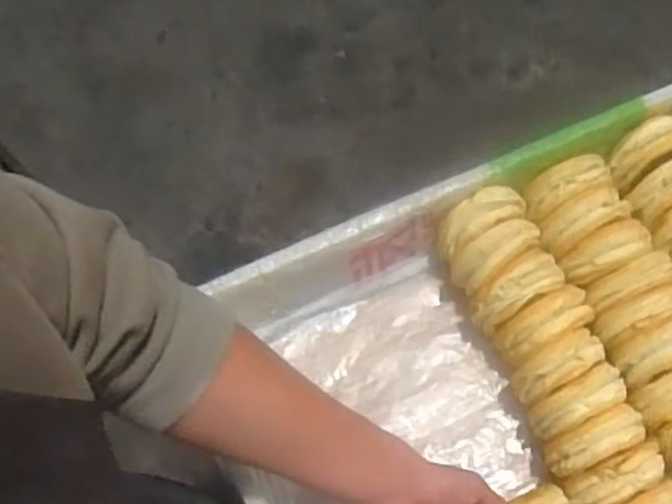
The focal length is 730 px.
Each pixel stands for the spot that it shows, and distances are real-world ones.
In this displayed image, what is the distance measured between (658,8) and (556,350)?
6.016ft

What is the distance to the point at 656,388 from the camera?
660 mm

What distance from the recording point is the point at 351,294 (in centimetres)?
80.7

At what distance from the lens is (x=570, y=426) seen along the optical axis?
647mm

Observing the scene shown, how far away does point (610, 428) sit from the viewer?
0.62 meters

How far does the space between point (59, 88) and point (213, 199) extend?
451mm

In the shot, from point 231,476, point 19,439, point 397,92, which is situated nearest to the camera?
point 19,439

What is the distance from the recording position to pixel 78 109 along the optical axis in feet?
6.63

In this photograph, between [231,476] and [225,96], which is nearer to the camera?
[231,476]

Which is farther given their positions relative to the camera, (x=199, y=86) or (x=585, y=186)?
(x=199, y=86)

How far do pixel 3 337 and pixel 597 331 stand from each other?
22.01 inches

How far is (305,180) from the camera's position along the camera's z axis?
1990 mm

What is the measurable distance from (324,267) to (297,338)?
8.7 centimetres

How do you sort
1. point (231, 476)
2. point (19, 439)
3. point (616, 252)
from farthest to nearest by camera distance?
point (616, 252) → point (231, 476) → point (19, 439)

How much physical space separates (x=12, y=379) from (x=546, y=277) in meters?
0.51

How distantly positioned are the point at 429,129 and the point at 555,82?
14.45 inches

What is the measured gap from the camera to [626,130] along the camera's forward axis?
782 millimetres

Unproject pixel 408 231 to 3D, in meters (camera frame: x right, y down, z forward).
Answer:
(0.078, -0.019, 0.767)

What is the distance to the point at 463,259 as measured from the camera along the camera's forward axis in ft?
2.44

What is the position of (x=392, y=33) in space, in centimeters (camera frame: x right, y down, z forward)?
(15.9, -55.4, 202.4)

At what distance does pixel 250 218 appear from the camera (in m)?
1.98

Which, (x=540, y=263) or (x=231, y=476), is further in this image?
(x=540, y=263)

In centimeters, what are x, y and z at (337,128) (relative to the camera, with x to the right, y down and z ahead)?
(1.6, -31.3, 202.1)
